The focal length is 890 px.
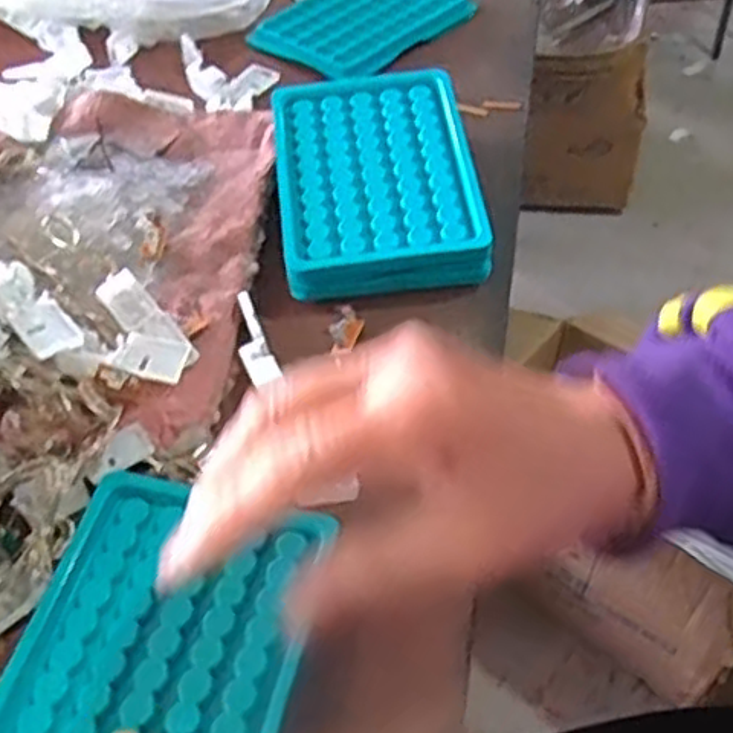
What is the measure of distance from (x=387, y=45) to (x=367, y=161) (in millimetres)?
149

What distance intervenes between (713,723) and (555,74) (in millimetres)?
1033

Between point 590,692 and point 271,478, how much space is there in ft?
3.023

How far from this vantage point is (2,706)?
11.89 inches

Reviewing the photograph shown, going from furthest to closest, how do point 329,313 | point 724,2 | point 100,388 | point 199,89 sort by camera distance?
point 724,2
point 199,89
point 329,313
point 100,388

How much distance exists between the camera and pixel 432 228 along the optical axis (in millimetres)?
420

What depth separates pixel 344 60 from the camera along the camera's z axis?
1.806 feet

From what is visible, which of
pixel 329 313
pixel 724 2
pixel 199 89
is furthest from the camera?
pixel 724 2

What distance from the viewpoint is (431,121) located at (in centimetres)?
46.1

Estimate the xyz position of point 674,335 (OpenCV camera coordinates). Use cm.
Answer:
(10.8, -1.1, 30.9)

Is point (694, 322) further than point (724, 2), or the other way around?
point (724, 2)

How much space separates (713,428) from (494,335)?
16.8 cm

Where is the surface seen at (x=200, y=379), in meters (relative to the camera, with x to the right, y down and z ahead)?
(-0.071, 0.006, 0.387)

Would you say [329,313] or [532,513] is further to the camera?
[329,313]

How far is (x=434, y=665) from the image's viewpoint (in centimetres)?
30.1

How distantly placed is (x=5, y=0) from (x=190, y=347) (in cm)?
28.8

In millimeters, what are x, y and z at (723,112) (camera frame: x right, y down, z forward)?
(717, -512, 1767)

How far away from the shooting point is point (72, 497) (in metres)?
0.357

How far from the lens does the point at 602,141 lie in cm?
141.7

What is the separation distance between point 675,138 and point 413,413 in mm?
1617

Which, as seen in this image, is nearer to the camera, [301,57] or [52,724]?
[52,724]

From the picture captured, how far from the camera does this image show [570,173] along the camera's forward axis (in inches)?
58.36

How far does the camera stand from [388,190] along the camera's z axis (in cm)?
43.7
